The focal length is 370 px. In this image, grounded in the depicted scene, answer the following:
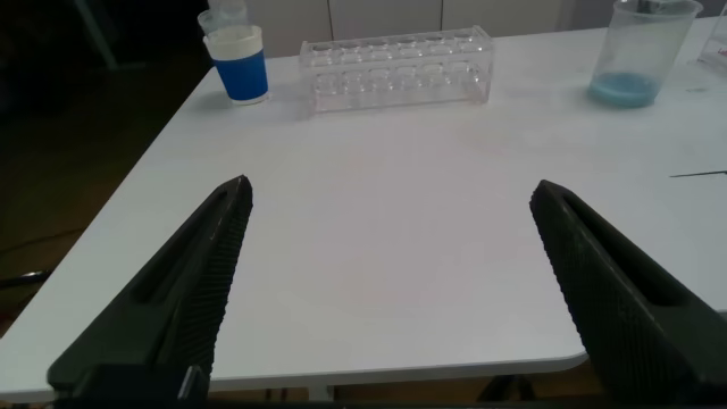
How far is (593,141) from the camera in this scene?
390 mm

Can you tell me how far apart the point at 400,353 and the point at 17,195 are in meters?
2.290

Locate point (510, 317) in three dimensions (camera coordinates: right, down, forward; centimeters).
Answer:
(10.3, 7.6, 24.5)

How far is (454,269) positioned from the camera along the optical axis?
0.279 metres

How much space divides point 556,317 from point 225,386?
0.221m

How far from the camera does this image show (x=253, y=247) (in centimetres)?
31.5

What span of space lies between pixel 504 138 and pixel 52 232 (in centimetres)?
186.4

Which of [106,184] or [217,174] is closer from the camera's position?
[217,174]

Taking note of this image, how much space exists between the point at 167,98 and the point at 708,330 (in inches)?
113.15

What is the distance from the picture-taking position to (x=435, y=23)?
51.52 inches

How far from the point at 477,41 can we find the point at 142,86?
288.9 cm

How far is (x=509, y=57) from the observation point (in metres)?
0.583

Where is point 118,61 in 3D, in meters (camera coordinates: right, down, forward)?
(-2.056, -1.222, 3.141)

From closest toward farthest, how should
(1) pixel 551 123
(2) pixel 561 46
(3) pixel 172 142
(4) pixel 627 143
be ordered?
1. (4) pixel 627 143
2. (1) pixel 551 123
3. (3) pixel 172 142
4. (2) pixel 561 46

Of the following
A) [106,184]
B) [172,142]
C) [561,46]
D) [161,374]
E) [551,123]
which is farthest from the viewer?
[106,184]

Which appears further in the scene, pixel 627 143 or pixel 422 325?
pixel 627 143

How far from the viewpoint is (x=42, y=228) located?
156.9 centimetres

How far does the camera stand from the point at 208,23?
457 millimetres

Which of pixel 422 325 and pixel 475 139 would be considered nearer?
pixel 422 325

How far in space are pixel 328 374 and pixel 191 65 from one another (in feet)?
10.566

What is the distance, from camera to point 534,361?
0.222 m

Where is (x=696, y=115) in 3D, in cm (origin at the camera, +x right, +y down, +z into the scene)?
(38.6, -10.0, 41.3)

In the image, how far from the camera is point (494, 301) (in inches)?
10.05
